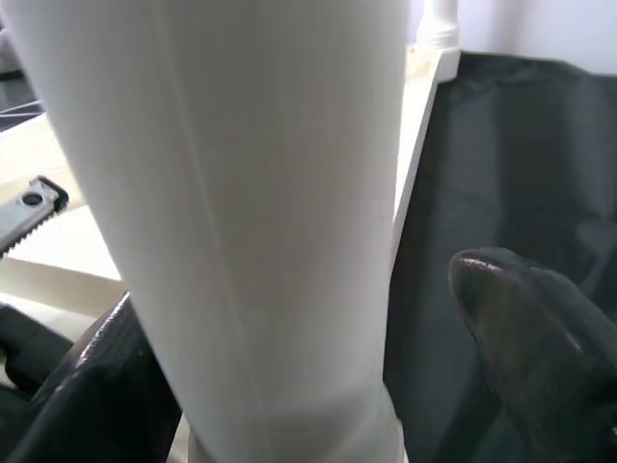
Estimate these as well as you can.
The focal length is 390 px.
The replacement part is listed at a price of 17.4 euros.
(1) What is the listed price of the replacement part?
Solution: 17.4 euros
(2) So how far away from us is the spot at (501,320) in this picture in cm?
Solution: roughly 7.6 centimeters
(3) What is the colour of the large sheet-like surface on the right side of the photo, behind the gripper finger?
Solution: Dark grey or black
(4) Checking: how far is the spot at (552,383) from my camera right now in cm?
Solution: roughly 6.3 centimeters
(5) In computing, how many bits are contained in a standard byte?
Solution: Eight bits
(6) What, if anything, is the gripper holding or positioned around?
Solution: A large, white, tapered cylindrical object is between the gripper's fingers, although a firm grasp is not evident.
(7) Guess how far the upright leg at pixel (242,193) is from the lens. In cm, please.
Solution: roughly 5.4 centimeters
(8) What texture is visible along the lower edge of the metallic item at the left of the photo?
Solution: Serrated, with small teeth
